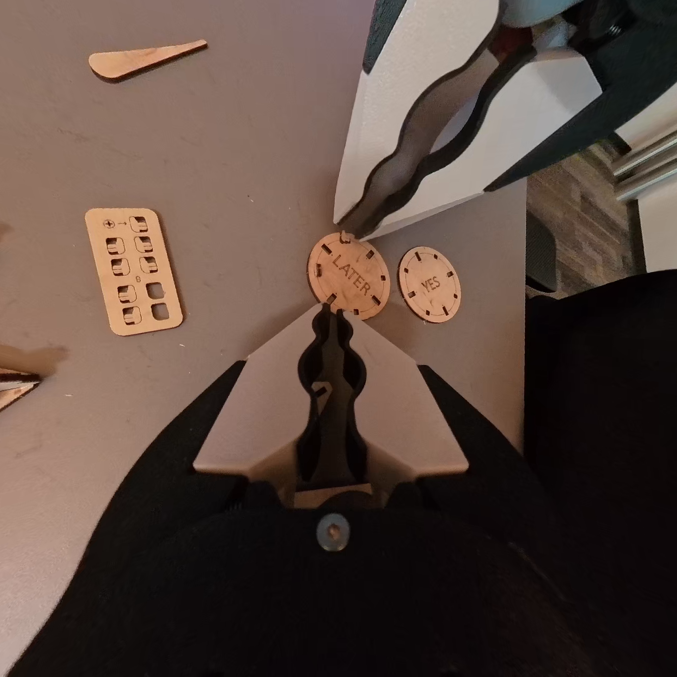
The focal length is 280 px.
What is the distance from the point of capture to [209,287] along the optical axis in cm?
13.1

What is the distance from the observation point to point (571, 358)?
0.658 feet

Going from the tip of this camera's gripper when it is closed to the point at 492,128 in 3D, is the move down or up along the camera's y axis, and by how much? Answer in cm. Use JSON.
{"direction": "up", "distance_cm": 6.0}

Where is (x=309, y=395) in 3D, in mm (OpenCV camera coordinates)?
(-8, 17, 83)

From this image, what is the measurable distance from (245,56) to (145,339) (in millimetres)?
170

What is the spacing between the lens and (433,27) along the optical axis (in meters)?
0.09

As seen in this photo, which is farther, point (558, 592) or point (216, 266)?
point (216, 266)

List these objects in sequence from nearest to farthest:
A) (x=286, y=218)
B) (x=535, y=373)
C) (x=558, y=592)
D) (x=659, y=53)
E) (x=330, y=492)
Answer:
1. (x=558, y=592)
2. (x=659, y=53)
3. (x=330, y=492)
4. (x=286, y=218)
5. (x=535, y=373)

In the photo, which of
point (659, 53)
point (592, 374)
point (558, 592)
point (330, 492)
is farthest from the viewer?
point (592, 374)

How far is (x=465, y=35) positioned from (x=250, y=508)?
137 mm

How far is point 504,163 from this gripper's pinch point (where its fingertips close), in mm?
93

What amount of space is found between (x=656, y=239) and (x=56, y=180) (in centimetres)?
312.0

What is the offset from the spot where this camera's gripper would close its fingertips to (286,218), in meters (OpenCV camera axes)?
(-0.028, -0.051, 0.002)

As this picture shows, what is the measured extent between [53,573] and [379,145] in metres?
0.19

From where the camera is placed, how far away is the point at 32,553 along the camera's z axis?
9.2 cm

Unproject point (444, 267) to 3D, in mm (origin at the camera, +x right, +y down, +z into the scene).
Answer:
(74, -50, 198)

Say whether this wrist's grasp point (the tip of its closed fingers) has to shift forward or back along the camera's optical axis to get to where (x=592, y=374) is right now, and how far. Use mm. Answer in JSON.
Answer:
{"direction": "forward", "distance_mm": 32}

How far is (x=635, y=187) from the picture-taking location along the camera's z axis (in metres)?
2.12

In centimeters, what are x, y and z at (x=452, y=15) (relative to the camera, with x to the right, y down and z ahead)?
(3.3, -9.3, 8.2)

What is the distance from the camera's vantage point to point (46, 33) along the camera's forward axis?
0.12 m

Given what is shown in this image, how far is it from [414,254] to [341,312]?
0.09 meters

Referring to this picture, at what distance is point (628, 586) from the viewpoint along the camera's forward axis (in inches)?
5.33

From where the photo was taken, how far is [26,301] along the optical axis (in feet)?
0.34

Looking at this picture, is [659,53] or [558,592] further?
[659,53]

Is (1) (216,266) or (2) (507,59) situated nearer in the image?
(2) (507,59)

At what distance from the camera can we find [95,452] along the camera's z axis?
4.08 inches

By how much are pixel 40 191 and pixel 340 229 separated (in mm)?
131
